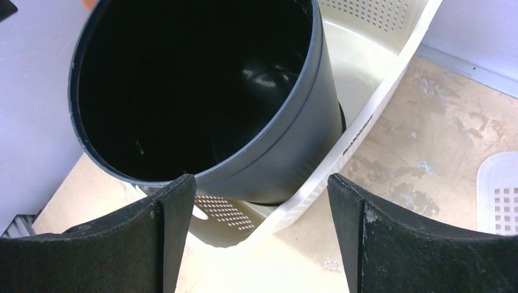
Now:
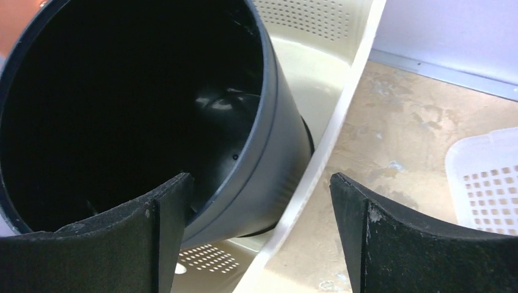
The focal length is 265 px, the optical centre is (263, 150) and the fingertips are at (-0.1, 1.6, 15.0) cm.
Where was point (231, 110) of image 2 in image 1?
[272, 86]
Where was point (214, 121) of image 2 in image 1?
[254, 93]
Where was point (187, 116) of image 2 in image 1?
[232, 85]
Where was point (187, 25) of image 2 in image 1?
out of view
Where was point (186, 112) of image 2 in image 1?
[231, 80]
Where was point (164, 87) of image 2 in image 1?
[215, 54]
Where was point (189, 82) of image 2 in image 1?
[239, 54]
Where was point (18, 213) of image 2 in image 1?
[87, 135]
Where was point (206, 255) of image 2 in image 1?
[226, 212]
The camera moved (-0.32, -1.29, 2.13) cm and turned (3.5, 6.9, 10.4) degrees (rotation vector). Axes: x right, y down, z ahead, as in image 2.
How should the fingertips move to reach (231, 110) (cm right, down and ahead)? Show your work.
Match in image 1: (272, 86)
Lens distortion: small
Without the rotation = (272, 86) rotated by (-3.5, -6.9, -10.4) degrees = (230, 105)
Parallax in y = 105 - 110 = -5 px, too small to triangulate
Depth ≈ 34.6 cm
Right of the camera ≈ -4.3 cm
Down from the camera ≈ -5.1 cm
Offset = (right, down, depth) - fingertips = (-4.3, -5.1, 34.6) - (-0.1, 1.6, 15.0) = (-4.2, -6.7, 19.6) cm
Between the fingers? no
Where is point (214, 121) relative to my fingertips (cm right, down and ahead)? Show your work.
Match in image 1: (254, 93)
Lens distortion: small
Without the rotation = (254, 93) rotated by (-3.5, -6.9, -10.4) degrees = (213, 114)
Parallax in y = 114 - 121 = -7 px, too small to triangulate
Depth ≈ 34.7 cm
Right of the camera = (x - centre x) · depth / focal length = (214 - 263) · 34.7 / 265 = -6.4 cm
Down from the camera = (y - centre y) · depth / focal length = (121 - 150) · 34.7 / 265 = -3.8 cm
Offset = (right, down, depth) - fingertips = (-6.4, -3.8, 34.7) - (-0.1, 1.6, 15.0) = (-6.3, -5.4, 19.7) cm
Between the fingers? no
